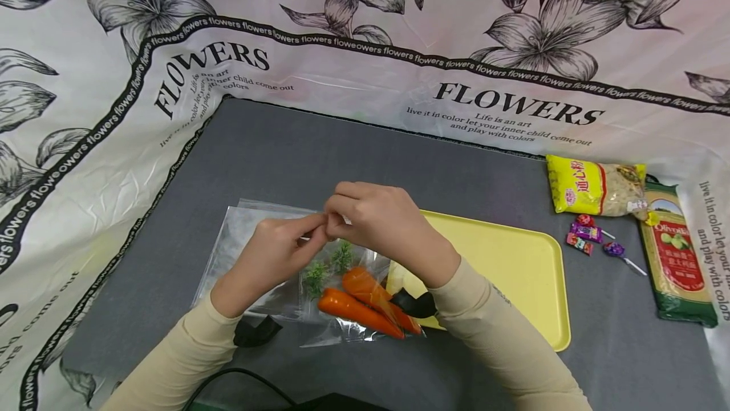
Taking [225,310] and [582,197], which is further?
[582,197]

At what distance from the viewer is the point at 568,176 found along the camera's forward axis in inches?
21.82

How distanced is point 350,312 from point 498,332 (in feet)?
0.659

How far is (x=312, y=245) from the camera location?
32.3cm

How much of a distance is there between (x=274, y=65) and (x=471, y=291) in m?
0.545

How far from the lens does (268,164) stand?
0.570 meters

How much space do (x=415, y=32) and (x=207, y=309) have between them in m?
0.507

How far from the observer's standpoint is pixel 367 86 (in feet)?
1.779

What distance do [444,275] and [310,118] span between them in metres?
0.506

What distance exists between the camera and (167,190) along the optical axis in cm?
52.4

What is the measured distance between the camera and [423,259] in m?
0.280

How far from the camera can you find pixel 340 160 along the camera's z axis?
589 millimetres

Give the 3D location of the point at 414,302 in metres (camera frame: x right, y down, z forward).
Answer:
(0.068, 0.134, 0.347)

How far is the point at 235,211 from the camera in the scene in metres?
0.517

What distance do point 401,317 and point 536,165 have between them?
464mm

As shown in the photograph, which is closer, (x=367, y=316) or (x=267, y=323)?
(x=267, y=323)

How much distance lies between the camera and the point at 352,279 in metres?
0.428

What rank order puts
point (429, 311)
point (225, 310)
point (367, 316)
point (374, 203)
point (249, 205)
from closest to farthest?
point (374, 203)
point (225, 310)
point (429, 311)
point (367, 316)
point (249, 205)

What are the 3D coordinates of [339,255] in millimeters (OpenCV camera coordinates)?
(-31, 83, 420)

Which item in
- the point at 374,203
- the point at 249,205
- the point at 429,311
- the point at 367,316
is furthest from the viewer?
the point at 249,205

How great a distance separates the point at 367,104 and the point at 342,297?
0.431 m

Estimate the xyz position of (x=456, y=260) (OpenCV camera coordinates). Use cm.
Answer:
(10.5, 6.4, 29.8)
